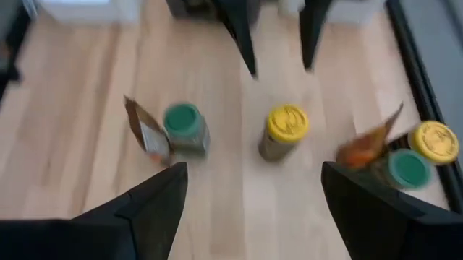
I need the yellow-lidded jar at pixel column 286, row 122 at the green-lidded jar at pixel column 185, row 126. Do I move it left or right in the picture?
left
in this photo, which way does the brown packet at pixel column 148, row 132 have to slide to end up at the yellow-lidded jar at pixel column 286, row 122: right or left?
right
